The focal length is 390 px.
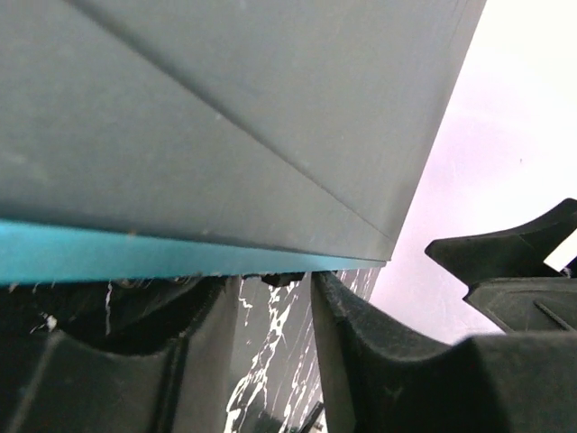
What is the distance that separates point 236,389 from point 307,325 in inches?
4.80

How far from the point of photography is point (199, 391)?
66mm

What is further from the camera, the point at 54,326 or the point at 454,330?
the point at 454,330

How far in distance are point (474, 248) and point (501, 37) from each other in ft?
1.676

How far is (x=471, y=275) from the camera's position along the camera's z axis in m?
0.299

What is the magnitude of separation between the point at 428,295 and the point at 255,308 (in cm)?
59.4

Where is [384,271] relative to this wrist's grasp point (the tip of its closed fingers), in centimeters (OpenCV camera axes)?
(18.8, 8.4, 59.3)

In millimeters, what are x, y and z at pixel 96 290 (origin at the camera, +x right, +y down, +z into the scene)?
(-48, 18, 96)

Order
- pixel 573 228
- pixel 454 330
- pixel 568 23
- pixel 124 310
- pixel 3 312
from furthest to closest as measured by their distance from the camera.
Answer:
pixel 454 330, pixel 568 23, pixel 573 228, pixel 124 310, pixel 3 312

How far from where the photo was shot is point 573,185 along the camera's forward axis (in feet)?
2.026

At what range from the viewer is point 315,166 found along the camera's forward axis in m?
0.111

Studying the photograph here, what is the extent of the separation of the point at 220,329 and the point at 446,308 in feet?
2.321

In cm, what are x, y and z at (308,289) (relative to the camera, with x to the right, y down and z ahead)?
(1.5, 5.4, 29.1)

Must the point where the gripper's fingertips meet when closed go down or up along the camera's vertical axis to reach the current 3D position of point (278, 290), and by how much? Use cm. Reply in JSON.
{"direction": "down", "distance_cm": 2.3}

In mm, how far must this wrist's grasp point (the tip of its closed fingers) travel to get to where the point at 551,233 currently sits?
248

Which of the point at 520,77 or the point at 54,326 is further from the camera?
the point at 520,77

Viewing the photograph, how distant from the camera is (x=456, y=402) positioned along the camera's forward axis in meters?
0.033

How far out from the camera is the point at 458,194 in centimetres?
68.0

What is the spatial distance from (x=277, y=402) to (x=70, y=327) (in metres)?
0.267

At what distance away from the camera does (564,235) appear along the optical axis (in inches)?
11.55

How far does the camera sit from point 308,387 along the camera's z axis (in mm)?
448

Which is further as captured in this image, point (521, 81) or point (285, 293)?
point (521, 81)

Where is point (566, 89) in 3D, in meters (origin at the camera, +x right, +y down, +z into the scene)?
(0.430, -0.196, 0.608)

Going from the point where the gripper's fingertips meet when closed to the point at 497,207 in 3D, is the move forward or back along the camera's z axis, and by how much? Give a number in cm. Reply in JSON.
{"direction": "forward", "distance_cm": 51.2}

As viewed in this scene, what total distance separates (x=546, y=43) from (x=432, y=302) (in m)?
0.463

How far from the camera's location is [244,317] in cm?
19.2

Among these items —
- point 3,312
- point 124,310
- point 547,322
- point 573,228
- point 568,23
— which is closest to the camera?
point 3,312
